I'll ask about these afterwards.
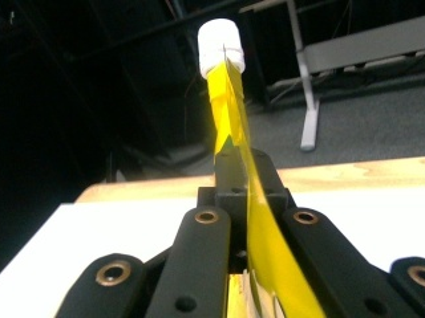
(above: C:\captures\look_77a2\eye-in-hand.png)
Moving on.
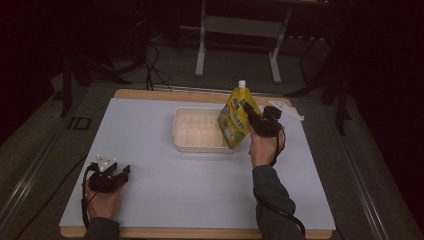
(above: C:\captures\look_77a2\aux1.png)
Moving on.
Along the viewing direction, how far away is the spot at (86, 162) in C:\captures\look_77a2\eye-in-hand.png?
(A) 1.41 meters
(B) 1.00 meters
(A)
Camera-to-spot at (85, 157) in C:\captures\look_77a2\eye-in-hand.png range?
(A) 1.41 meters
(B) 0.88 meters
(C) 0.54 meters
(A)
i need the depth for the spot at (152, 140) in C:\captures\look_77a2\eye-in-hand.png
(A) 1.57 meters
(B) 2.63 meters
(A)
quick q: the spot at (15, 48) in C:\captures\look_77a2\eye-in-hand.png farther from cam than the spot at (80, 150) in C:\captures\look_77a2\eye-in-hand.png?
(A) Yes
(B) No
(B)
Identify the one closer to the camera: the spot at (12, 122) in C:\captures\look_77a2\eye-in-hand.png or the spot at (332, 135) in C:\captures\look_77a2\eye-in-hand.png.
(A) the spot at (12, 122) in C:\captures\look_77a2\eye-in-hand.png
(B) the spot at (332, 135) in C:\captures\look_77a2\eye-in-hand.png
(A)
